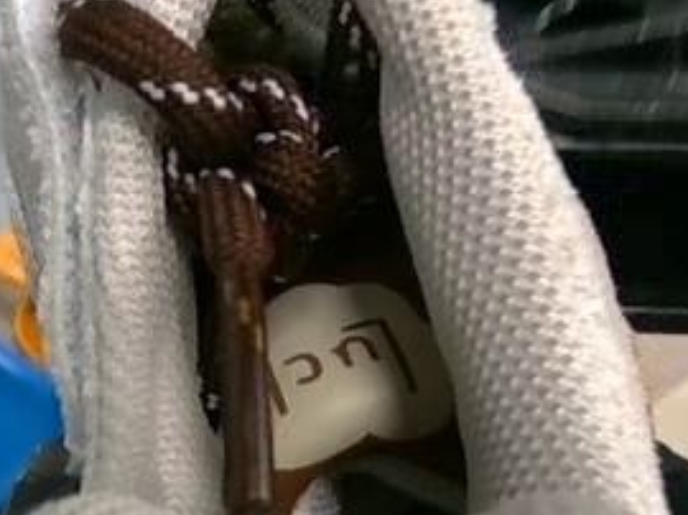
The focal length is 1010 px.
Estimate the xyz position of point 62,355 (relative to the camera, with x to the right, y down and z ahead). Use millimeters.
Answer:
(-20, 7, 68)

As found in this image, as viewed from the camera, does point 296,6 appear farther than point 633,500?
Yes

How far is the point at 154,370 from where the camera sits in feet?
0.212

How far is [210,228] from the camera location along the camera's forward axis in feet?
0.228

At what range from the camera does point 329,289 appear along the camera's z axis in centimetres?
7.5

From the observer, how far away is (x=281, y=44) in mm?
83

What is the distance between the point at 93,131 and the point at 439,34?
0.025 meters

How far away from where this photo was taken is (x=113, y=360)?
0.064 meters

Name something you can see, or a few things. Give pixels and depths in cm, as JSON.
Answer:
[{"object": "shoe", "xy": [309, 424], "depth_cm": 7.1}]

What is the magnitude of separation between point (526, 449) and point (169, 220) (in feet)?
0.097

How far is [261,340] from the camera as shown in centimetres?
6.8

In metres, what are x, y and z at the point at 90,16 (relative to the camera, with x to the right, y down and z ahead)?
(-0.018, -0.017, 0.072)

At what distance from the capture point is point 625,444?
0.059m

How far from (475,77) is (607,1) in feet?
0.087

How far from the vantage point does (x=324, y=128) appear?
0.076 m
